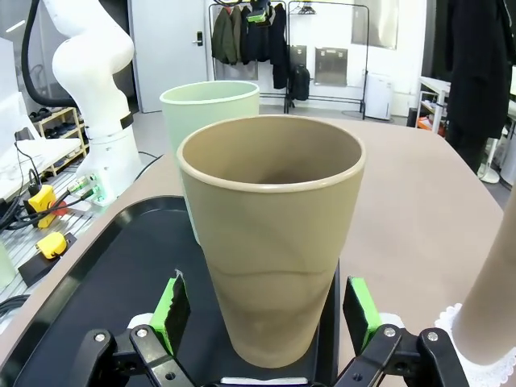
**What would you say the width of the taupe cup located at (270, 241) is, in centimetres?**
7.0

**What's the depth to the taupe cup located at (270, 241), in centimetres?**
10.8

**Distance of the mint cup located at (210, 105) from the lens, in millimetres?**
201

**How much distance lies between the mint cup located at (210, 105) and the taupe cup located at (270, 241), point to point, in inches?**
5.2

